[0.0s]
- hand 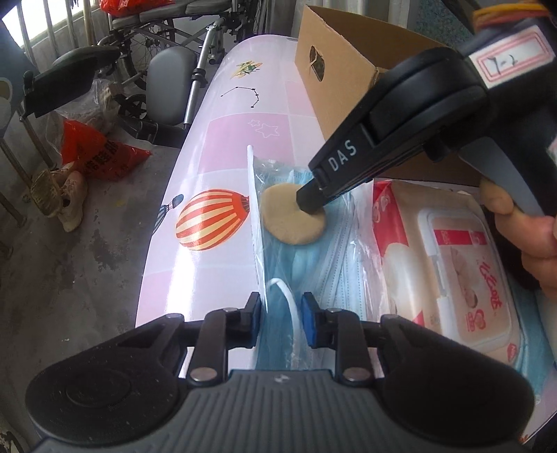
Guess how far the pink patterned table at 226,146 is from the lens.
I'd say 26.6 cm.
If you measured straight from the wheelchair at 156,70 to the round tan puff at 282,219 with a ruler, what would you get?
The distance is about 68.3 cm.
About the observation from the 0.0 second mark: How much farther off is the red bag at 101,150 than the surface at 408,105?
64.5 cm behind.
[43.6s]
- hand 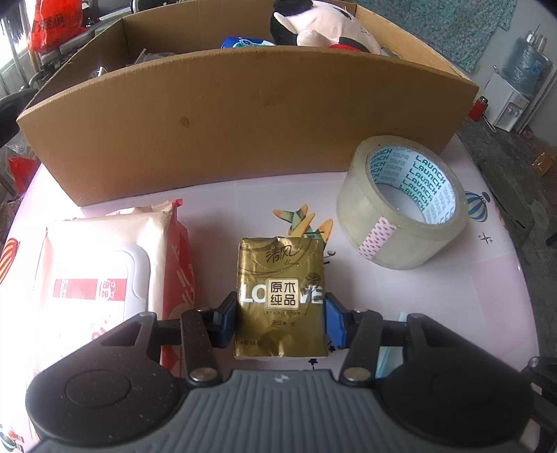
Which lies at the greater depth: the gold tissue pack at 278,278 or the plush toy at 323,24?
The more distant is the plush toy.
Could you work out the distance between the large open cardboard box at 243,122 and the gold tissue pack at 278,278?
The distance is about 11.2 cm.
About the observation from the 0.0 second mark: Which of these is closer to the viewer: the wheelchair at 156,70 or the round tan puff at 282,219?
The round tan puff is nearer the lens.
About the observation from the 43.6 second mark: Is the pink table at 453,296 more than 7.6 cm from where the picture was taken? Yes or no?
Yes.
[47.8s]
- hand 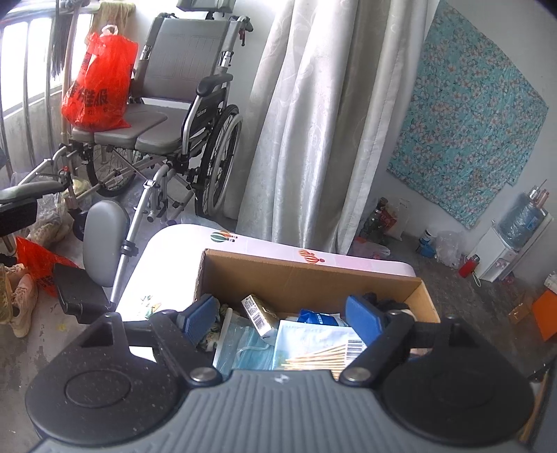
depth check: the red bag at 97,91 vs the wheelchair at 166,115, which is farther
The wheelchair is further.
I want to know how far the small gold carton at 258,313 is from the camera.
It's about 35.8 cm away.
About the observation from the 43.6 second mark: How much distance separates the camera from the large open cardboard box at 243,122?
The camera is 17.2 cm from the large open cardboard box at 243,122.
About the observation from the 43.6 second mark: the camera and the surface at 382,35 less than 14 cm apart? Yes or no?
No.
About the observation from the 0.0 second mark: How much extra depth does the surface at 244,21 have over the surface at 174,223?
Around 51.0 cm, I think.
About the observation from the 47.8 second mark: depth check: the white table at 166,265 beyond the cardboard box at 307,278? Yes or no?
Yes.
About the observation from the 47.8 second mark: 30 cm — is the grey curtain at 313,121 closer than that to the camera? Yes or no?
No.
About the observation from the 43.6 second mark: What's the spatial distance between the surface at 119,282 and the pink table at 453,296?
The distance is about 25.0 cm.
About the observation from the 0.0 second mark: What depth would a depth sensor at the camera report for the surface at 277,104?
30.9 cm or so.
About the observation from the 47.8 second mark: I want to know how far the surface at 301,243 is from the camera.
92.1 cm.
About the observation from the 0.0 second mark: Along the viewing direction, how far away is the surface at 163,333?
Close to 7.8 cm.
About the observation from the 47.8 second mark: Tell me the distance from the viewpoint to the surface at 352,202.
That's 84.7 cm.
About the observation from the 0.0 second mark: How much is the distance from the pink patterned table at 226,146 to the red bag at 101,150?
My estimate is 74.3 cm.
